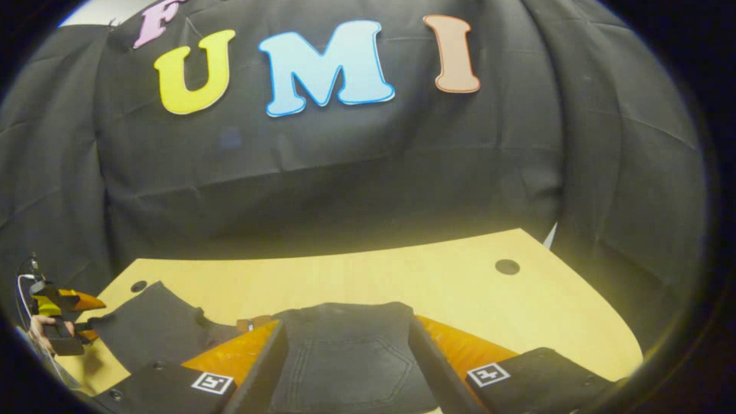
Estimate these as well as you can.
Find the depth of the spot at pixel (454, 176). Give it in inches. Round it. approx. 22 in
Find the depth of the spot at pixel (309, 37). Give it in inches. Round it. approx. 15 in
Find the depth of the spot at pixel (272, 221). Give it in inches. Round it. approx. 22 in
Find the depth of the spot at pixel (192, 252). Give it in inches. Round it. approx. 23 in
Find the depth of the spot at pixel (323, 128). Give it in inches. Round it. approx. 19 in
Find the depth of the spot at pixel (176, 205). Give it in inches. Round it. approx. 20 in
